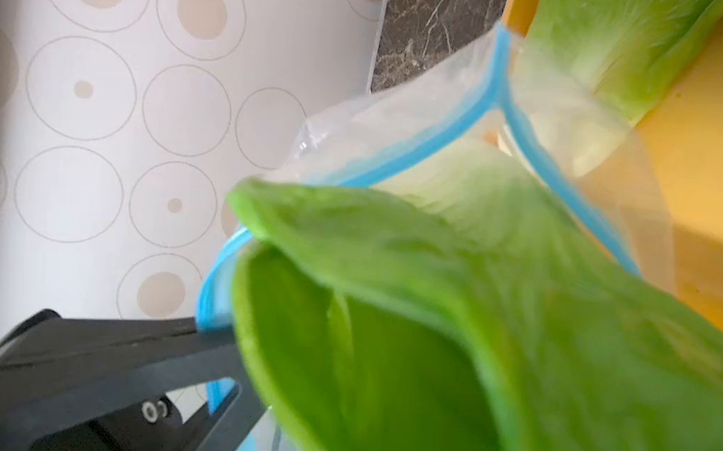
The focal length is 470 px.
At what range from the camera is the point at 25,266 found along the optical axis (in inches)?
20.98

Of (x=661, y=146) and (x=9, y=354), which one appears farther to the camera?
(x=661, y=146)

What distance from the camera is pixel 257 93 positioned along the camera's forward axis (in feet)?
2.04

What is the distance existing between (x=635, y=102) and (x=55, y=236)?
58.0 centimetres

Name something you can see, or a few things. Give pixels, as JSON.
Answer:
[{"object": "held leaf", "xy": [570, 368]}]

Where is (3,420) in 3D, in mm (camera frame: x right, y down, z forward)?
(-83, 42, 113)

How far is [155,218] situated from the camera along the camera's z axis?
1.944ft

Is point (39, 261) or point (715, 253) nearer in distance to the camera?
point (715, 253)

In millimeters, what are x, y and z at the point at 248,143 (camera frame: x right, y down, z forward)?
(-151, -104, 632)

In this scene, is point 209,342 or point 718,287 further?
point 718,287

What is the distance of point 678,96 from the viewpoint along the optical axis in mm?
310

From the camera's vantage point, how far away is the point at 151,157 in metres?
0.57

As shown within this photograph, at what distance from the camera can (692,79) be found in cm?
30.3

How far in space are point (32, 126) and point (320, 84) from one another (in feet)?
1.13

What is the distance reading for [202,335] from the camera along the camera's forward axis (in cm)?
12.7

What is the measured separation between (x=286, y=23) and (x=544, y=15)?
1.333 ft

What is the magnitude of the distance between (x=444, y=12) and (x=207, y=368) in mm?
482

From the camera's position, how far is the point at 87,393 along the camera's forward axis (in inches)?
4.62
